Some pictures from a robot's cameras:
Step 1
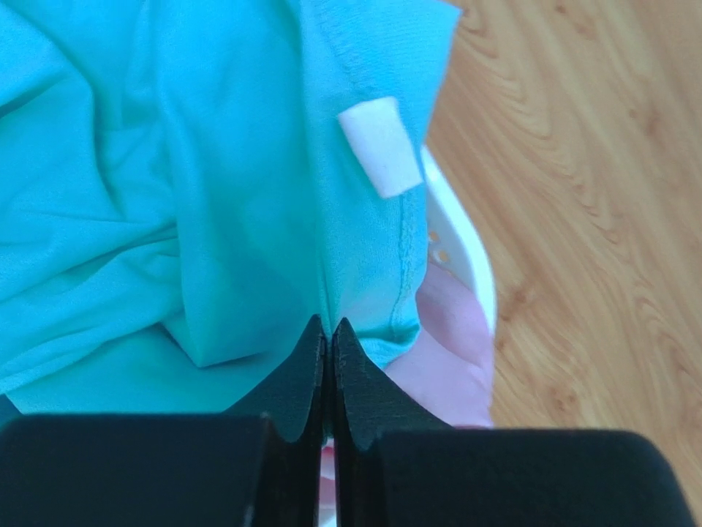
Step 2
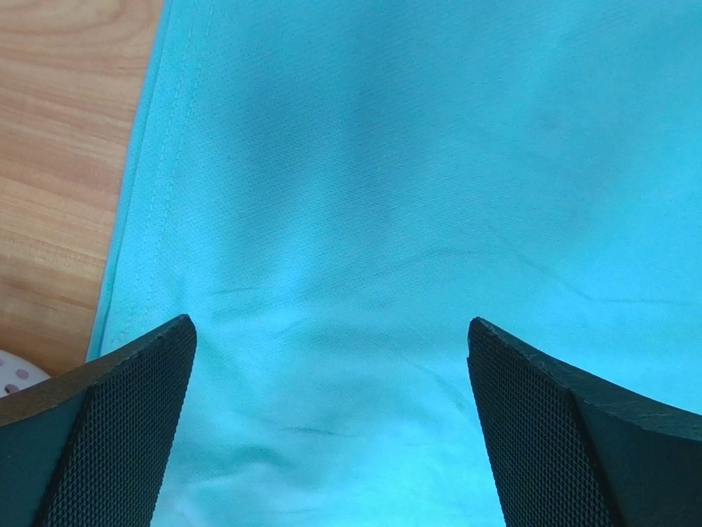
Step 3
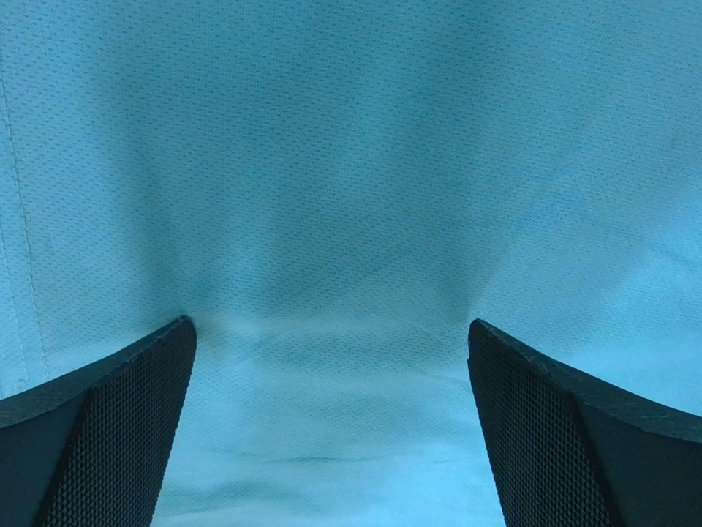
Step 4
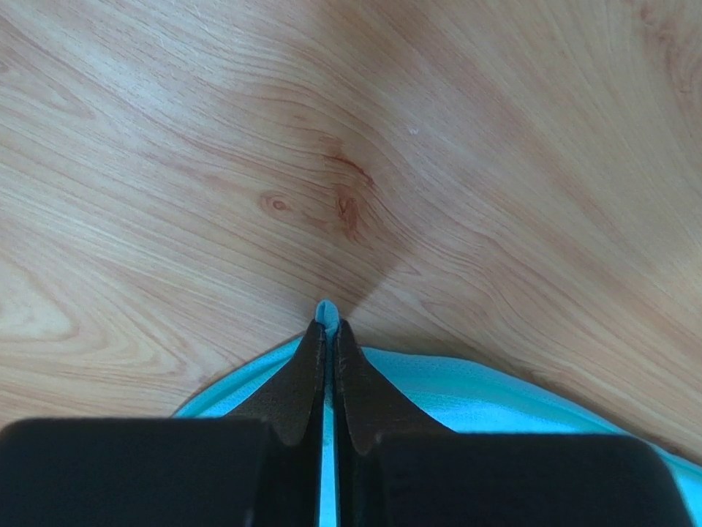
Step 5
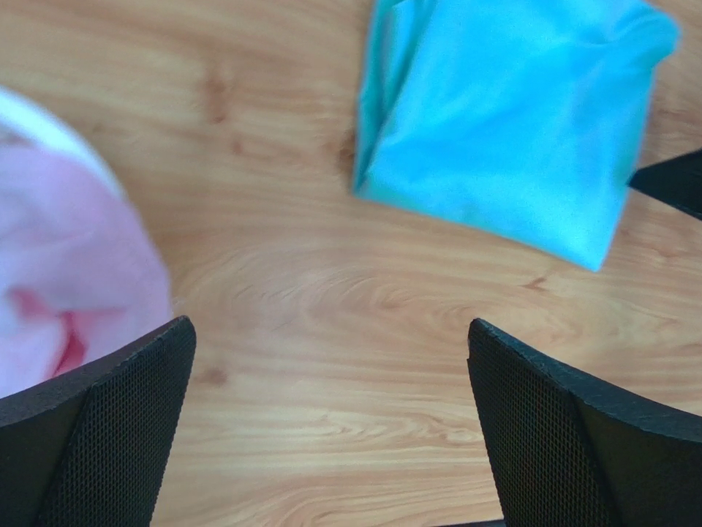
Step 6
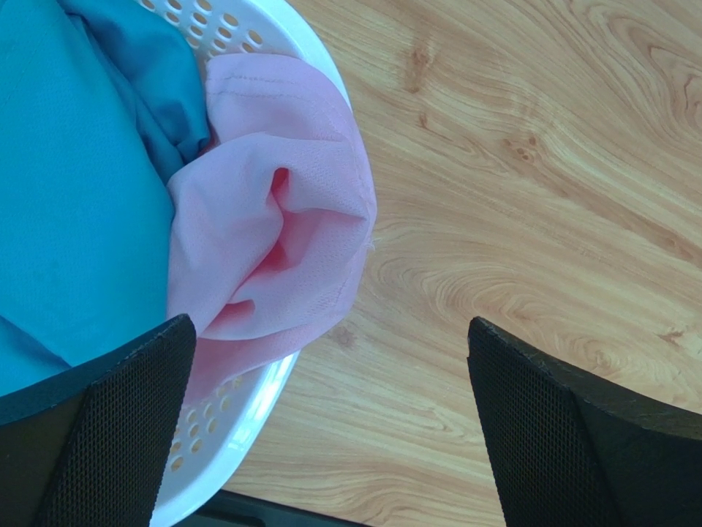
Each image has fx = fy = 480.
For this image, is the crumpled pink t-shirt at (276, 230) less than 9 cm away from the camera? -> No.
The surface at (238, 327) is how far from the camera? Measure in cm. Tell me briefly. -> It's about 19.3 cm away.
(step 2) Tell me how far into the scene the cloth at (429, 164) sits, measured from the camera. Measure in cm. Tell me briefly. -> About 19.6 cm from the camera.
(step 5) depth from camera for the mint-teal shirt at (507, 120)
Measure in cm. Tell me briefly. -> It's roughly 33.4 cm from the lens.
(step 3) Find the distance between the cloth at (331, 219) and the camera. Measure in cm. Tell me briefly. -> Looks like 13.2 cm.
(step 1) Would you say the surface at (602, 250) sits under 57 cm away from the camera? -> Yes.
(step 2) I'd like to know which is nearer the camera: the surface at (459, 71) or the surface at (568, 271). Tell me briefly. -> The surface at (459, 71) is closest.
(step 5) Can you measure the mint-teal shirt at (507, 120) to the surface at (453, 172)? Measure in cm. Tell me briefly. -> The distance is about 6.0 cm.
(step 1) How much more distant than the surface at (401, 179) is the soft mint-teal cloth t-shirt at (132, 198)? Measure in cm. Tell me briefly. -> 3.6 cm more distance.
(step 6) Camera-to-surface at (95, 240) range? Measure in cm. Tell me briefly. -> I'd say 18.0 cm.
